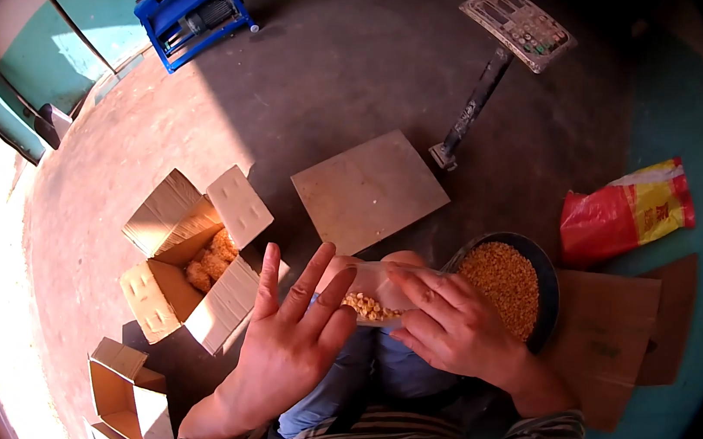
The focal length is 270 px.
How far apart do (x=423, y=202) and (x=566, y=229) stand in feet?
2.358

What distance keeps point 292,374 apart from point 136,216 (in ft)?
2.290

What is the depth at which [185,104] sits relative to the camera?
108.7cm

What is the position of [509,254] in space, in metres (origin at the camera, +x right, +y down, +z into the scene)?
(0.396, 0.092, 0.581)

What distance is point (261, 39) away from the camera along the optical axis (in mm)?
1264

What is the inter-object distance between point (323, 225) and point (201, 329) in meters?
0.461

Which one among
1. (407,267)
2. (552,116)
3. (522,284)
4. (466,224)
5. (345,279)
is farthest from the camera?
(552,116)

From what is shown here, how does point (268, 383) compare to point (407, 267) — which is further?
point (407, 267)

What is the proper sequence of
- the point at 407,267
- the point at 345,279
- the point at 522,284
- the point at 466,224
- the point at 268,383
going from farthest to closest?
the point at 466,224, the point at 522,284, the point at 407,267, the point at 345,279, the point at 268,383

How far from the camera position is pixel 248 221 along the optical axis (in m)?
0.650

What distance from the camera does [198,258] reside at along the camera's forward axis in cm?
84.3

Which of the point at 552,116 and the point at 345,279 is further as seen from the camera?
the point at 552,116

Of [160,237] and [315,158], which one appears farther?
[315,158]

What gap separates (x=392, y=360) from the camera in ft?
1.266

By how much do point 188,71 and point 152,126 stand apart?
0.444m

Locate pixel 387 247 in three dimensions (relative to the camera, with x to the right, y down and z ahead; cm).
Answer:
(11.9, 9.1, 87.1)

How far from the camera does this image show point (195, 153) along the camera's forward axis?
3.254 feet

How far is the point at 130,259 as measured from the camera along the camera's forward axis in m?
0.862

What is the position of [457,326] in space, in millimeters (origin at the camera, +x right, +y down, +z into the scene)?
(93, 95, 210)

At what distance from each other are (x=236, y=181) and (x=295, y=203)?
0.806 ft

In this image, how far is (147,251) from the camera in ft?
1.993

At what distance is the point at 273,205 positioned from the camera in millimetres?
902

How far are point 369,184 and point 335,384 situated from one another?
0.613 metres
